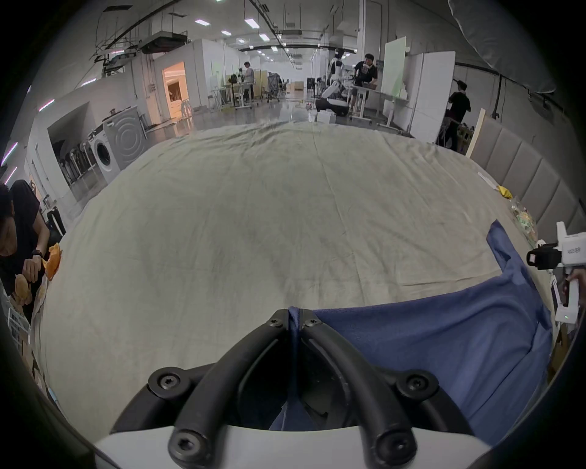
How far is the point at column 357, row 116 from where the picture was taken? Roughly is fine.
~300 centimetres
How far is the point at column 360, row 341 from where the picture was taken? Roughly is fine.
~13 centimetres
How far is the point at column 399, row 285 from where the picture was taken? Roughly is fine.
~19 centimetres
